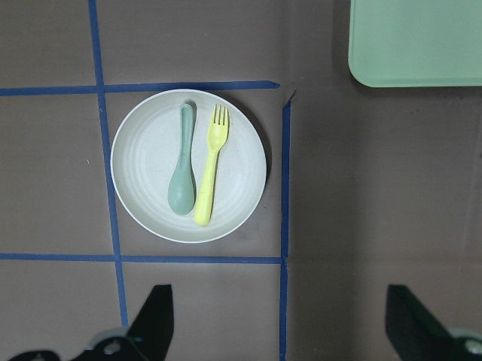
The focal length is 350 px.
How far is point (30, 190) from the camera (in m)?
0.493
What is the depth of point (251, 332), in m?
0.518
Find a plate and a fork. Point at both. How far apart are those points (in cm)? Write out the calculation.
Plate: at (146, 144), depth ≈ 46.6 cm
Fork: at (220, 118), depth ≈ 44.5 cm
Offset in the image plane ≈ 10.5 cm
Depth offset = 46.6 - 44.5 = 2.1 cm
Straight-line distance = sqrt(offset in the image plane^2 + depth offset^2) = sqrt(10.5^2 + 2.1^2) = 10.7 cm
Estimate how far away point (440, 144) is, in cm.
43.9
